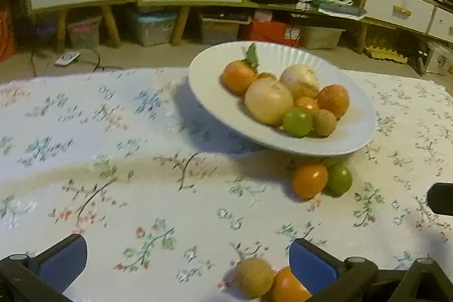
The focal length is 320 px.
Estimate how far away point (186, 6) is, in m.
1.047
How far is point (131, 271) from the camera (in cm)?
21.0
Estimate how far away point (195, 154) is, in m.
0.278
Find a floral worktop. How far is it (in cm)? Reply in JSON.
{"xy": [112, 147], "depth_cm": 27.4}
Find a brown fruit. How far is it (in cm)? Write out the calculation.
Position in the image: (254, 278)
Edges: (239, 290), (268, 262)
Span in the image = √((268 − 239)² + (290 − 262)²) = 40 px
Actual span ≈ 2.6 cm
Depth = focal length × actual span ÷ span in the image = 320 × 2.6 ÷ 40 = 20.8 cm
